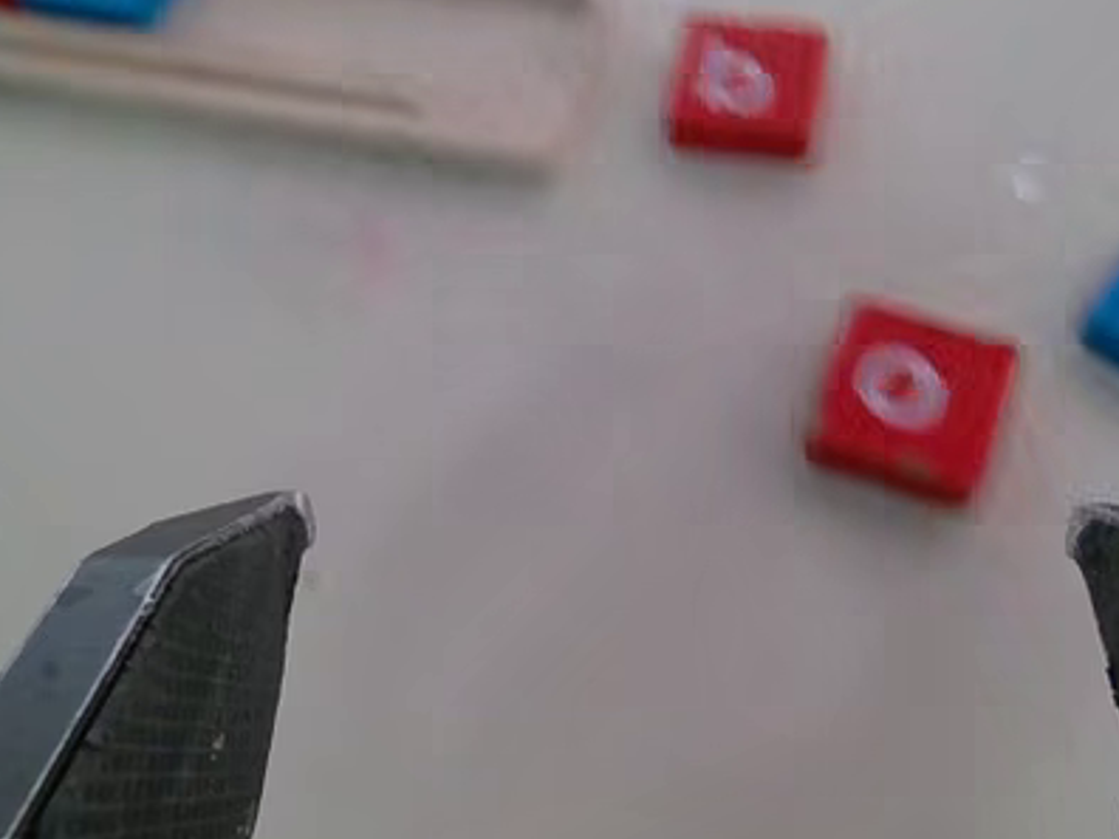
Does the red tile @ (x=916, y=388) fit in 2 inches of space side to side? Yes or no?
Yes

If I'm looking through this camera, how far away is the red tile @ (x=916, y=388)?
About 18.9 centimetres

